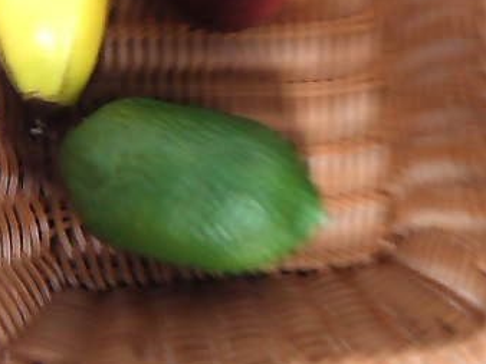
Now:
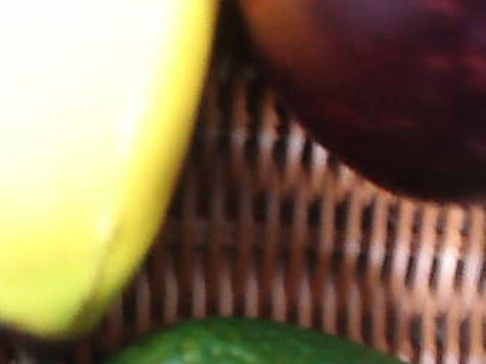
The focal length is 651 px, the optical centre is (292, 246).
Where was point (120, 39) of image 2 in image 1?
out of view
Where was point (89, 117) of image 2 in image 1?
out of view
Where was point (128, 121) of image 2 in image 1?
out of view
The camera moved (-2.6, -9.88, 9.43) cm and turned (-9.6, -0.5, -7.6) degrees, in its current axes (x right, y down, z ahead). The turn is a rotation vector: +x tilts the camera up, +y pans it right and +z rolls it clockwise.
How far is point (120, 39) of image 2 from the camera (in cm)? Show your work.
In image 1: out of view, so can't triangulate
Depth ~ 8.2 cm
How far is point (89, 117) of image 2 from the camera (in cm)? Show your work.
In image 1: out of view, so can't triangulate
Depth ~ 8.4 cm
